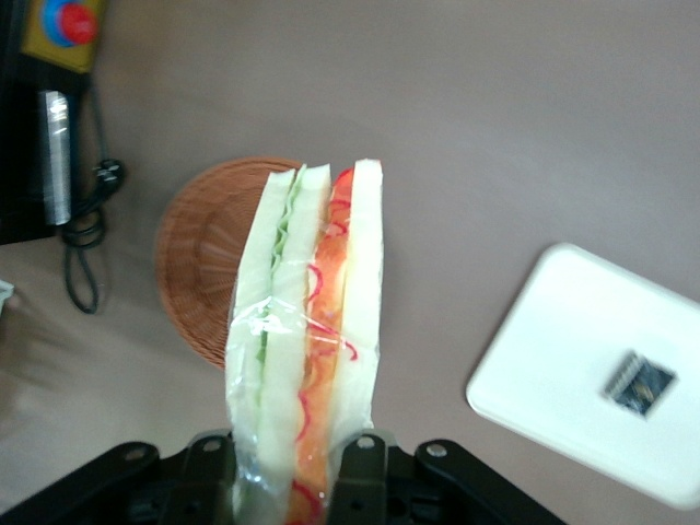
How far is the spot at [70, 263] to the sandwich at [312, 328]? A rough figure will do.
It comes to 64 centimeters.
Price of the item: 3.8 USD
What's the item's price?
The item's price is 3.8 USD.
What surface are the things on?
They are on a plain greyish-brown surface.
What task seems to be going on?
Picking up or placing a sandwich
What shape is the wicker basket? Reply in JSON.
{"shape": "round"}
